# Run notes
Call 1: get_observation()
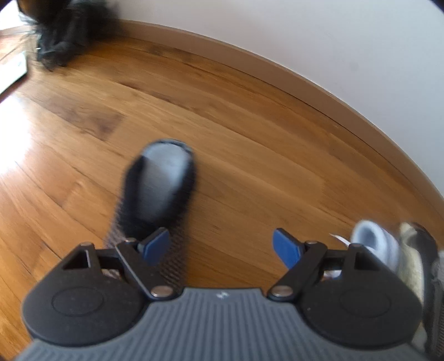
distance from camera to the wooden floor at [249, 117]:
35.5 centimetres.
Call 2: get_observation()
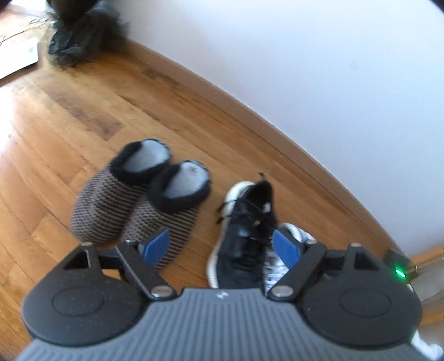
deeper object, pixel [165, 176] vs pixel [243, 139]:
Pixel [243, 139].
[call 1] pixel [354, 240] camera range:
26.5 centimetres.
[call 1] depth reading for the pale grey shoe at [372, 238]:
24.3 centimetres.
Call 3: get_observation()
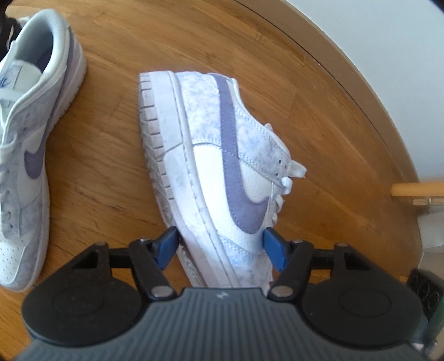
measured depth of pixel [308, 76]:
30.2 centimetres.
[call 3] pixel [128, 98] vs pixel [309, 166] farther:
Pixel [309, 166].
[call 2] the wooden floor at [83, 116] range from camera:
37.6 centimetres.
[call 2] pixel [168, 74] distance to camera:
55.0 centimetres.
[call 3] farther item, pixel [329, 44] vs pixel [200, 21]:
Pixel [329, 44].
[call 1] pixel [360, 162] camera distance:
37.2 centimetres.
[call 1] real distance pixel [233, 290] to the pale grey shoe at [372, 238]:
29.4 centimetres.
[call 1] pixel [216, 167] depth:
30.0 centimetres.
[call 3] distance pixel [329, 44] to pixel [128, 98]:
35.6 centimetres.
